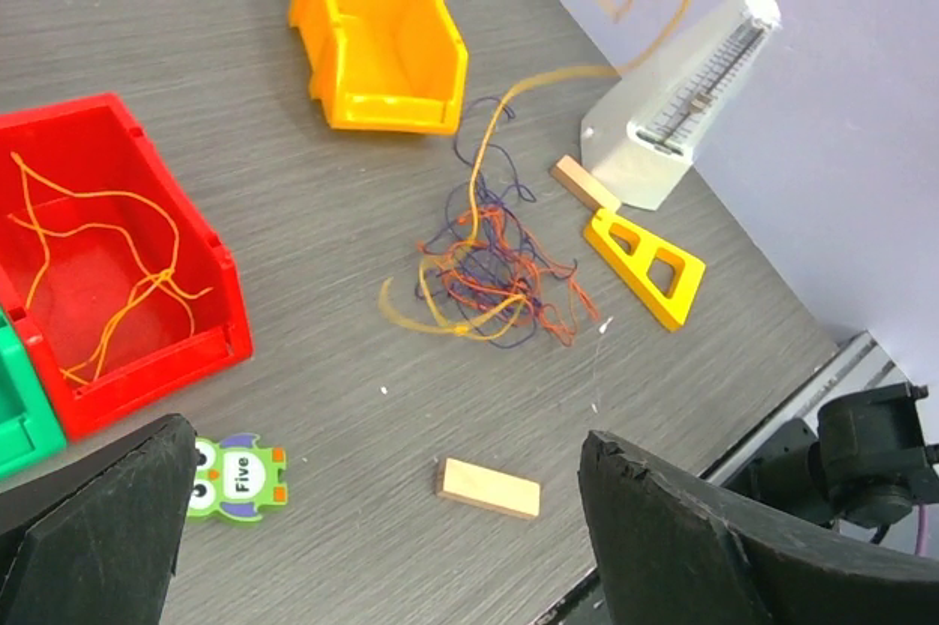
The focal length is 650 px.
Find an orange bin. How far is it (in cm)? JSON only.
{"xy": [388, 56], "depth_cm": 63.7}
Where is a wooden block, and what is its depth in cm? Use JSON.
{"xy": [472, 484], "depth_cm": 45.1}
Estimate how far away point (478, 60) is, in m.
0.691
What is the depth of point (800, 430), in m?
0.611
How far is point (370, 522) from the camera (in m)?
0.428
